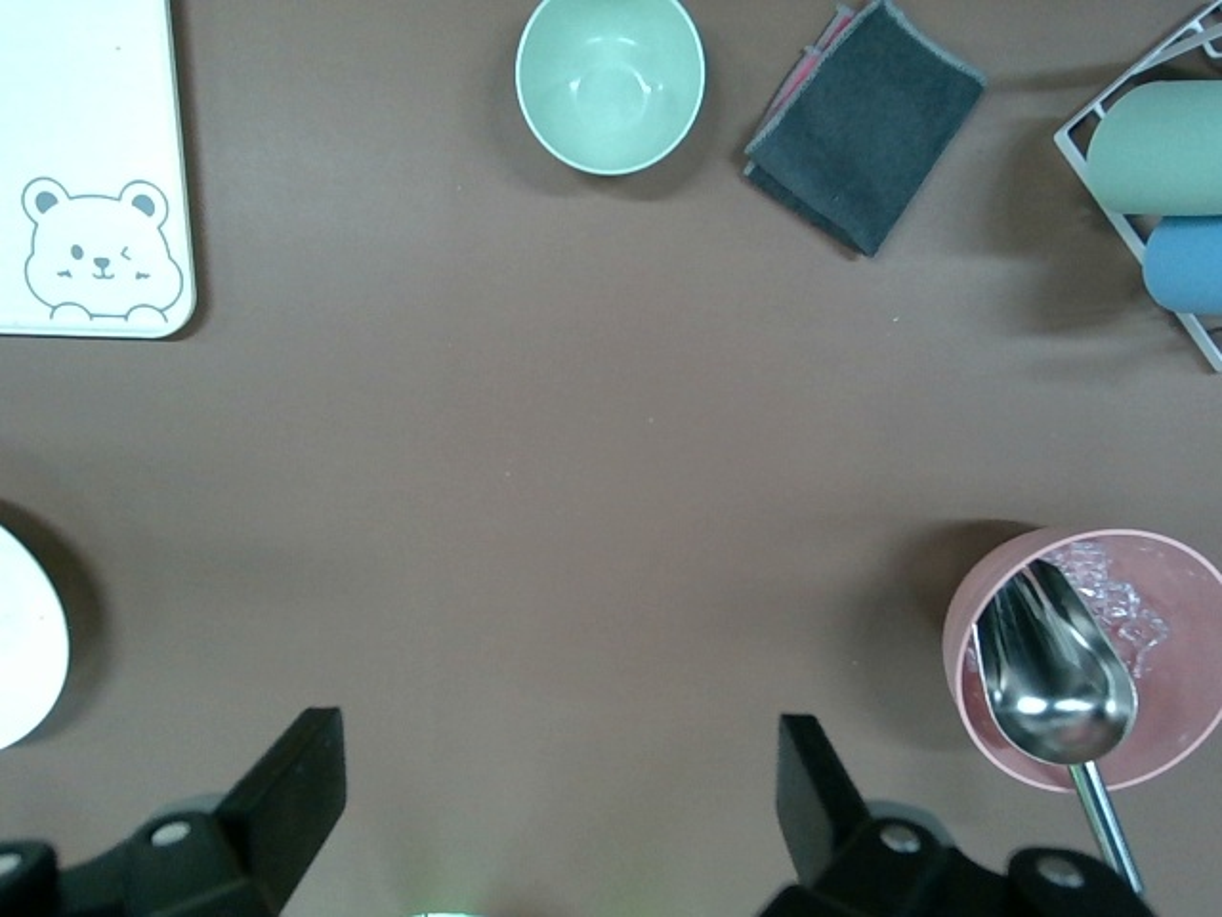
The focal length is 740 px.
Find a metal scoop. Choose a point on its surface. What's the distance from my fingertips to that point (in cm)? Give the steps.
Where the fingertips would meet: at (567, 730), depth ≈ 16.4 cm
Metal scoop: at (1053, 669), depth ≈ 52.8 cm
Forward = object depth − fingertip depth = 52.8 − 16.4 = 36.4 cm
Right of the fingertips ≈ 32.6 cm
Down from the fingertips ≈ 9.0 cm
Total distance = √(forward² + right² + down²) = √(36.4² + 32.6² + 9.0²) = 49.7 cm
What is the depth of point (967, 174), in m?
0.518
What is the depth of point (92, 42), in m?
0.506
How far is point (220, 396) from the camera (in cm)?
55.7
